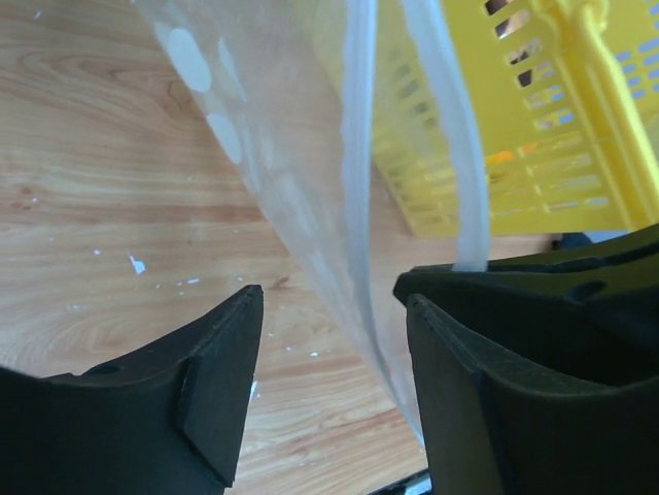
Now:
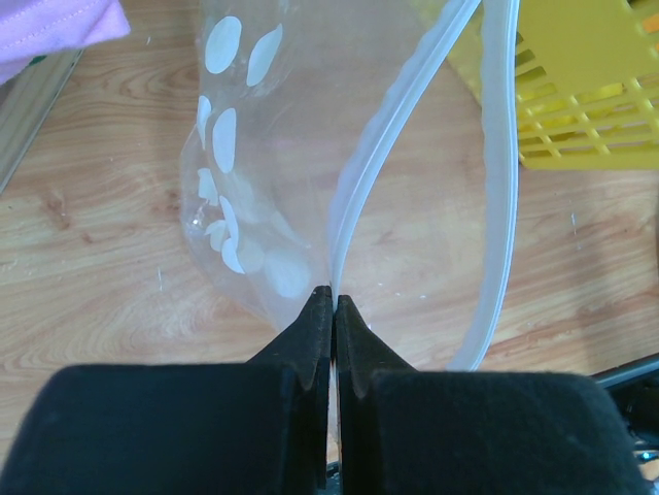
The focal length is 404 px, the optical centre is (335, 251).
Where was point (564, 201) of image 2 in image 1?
hidden
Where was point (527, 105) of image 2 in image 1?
[425, 172]
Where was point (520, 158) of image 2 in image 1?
[412, 225]
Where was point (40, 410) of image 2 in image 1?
on the gripper
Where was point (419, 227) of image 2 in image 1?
[316, 278]
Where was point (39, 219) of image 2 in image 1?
out of view
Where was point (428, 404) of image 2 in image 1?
on the gripper
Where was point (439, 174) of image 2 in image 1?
[339, 228]
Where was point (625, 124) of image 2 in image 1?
[509, 189]
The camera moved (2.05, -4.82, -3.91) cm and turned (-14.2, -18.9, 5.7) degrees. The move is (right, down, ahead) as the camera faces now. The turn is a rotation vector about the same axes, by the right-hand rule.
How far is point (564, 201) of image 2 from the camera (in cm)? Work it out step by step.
In image 1: hidden, so can't triangulate
Depth by eye ~ 42.9 cm
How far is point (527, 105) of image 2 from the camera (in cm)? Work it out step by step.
In image 1: (425, 172)
Lens distortion: small
Corrected for the turn = (425, 172) rotated by (14.2, 18.9, -5.7) degrees = (583, 19)
Disparity in y = 19 - 105 = -86 px
Pixels from centre = 19 - 251 = -232 px
Depth = (focal length * move down - pixels from centre * move ahead) / disparity = (404 * (-4.82) - (-232) * (-3.91)) / (-86) = (-1947.28 - 907.12) / (-86) = -2854.4 / (-86) = 33.2 cm
